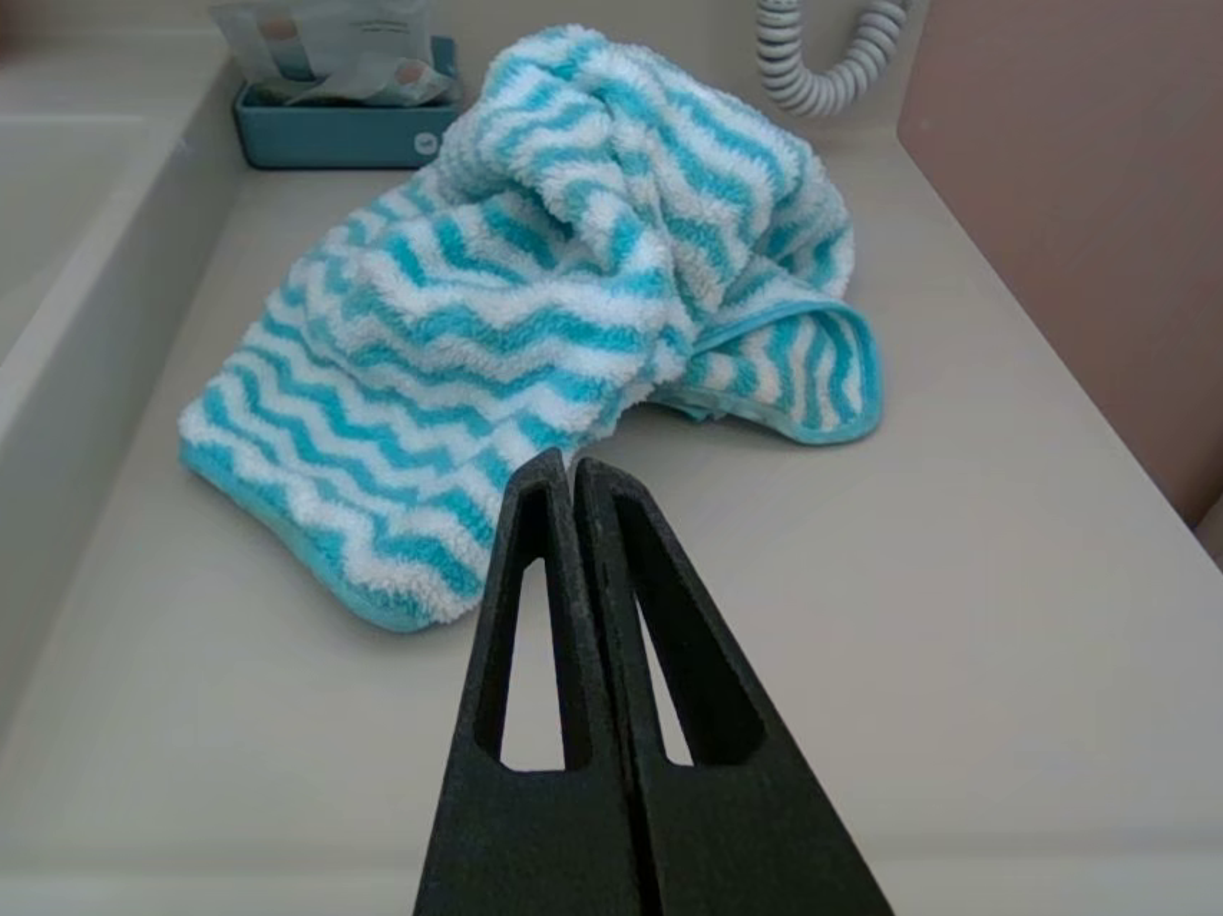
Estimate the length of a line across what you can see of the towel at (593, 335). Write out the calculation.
Real span ≈ 20.8 cm
Edge pixels: (338, 596), (790, 134)
Apparent span = √((790 - 338)² + (596 - 134)²) = 646 px
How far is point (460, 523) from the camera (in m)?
0.258
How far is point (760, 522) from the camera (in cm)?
31.3
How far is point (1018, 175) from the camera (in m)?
0.513
